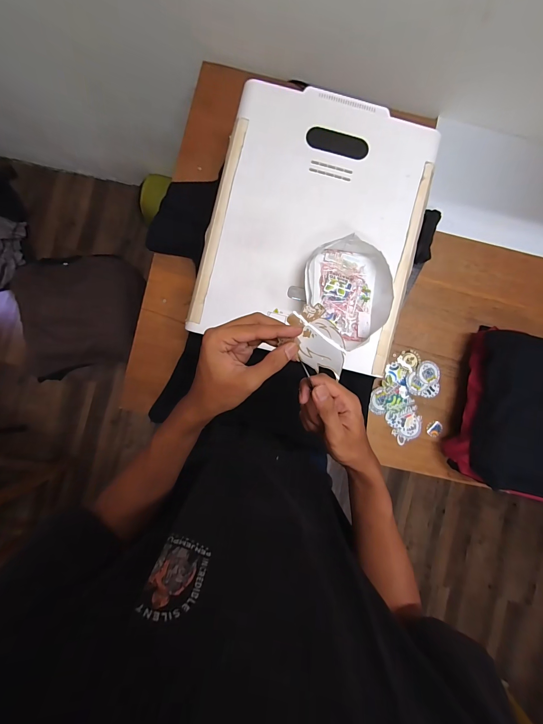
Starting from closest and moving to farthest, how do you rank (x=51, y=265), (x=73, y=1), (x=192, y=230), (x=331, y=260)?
(x=331, y=260) < (x=192, y=230) < (x=51, y=265) < (x=73, y=1)

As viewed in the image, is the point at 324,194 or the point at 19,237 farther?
the point at 19,237

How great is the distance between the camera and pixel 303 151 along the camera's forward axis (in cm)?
57.2

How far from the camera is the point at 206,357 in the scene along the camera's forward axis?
30.4cm

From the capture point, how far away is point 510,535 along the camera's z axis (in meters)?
1.563

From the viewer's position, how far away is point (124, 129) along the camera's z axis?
5.426ft

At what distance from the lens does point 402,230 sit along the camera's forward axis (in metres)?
0.573

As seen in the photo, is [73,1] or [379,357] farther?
[73,1]

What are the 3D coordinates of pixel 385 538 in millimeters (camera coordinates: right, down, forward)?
(148, 228, 380)

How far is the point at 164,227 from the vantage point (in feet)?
2.440

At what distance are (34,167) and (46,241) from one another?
367 millimetres

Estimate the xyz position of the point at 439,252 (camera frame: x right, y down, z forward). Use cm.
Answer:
(43.7, -28.6, 76.6)

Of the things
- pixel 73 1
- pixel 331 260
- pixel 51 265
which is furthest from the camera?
pixel 73 1

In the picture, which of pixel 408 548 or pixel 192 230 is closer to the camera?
pixel 192 230

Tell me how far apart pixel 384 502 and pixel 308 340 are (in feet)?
0.773

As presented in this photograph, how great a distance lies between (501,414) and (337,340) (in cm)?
55.3

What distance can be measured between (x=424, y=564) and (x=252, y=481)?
165.6 cm

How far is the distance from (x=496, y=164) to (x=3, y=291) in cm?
208.2

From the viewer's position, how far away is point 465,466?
0.679m

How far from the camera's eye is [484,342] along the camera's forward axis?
2.249 ft

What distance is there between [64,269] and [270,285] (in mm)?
744

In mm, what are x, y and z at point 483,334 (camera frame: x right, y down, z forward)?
(510, -67, 707)

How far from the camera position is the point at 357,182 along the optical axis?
0.570 meters
